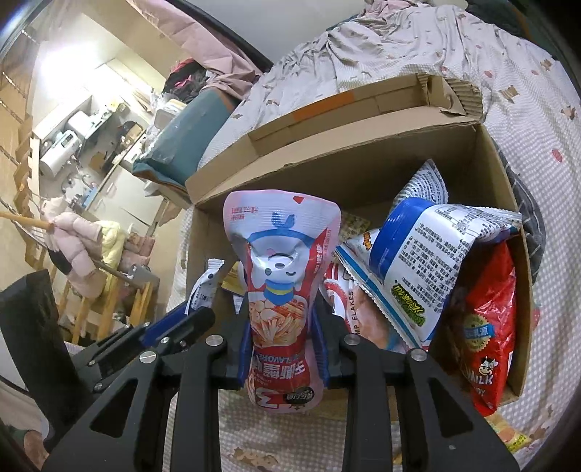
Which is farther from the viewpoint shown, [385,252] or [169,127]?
[169,127]

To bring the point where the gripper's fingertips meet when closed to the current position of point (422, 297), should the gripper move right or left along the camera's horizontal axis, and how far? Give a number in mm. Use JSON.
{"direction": "right", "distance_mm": 71}

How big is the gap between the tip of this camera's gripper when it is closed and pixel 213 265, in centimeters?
7.5

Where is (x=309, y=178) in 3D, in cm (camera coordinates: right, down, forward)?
(2.3, -5.3, 18.2)

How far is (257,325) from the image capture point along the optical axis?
9.2 cm

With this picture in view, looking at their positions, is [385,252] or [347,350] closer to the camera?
[347,350]

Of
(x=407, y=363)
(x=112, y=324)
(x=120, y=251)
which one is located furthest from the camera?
(x=120, y=251)

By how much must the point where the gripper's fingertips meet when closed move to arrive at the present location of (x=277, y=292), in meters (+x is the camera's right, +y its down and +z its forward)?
(-0.003, -0.016, -0.039)

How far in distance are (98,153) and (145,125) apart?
763mm

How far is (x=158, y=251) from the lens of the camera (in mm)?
1918

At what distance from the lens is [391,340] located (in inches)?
5.19

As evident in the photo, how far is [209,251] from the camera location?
24.1 centimetres

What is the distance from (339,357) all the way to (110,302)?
1794mm

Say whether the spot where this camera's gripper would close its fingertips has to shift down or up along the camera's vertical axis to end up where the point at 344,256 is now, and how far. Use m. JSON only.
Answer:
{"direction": "up", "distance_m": 0.025}

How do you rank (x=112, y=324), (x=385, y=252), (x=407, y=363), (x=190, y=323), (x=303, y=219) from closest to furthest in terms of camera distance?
1. (x=407, y=363)
2. (x=303, y=219)
3. (x=385, y=252)
4. (x=190, y=323)
5. (x=112, y=324)

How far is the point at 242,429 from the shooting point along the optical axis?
0.198 metres

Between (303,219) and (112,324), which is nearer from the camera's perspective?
(303,219)

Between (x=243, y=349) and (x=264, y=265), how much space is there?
35 millimetres

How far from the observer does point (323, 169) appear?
16.9 cm

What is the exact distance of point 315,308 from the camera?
0.101 meters

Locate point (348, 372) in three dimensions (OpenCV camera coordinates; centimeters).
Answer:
(2.3, 4.4, 6.4)

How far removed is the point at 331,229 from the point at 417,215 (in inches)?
2.04

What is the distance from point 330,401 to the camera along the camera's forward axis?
0.131 m

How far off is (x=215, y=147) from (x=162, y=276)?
144.2 cm

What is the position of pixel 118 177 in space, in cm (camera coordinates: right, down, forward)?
(-188.2, -74.4, 200.0)

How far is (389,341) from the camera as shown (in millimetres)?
133

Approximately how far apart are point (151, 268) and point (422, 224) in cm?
218.4
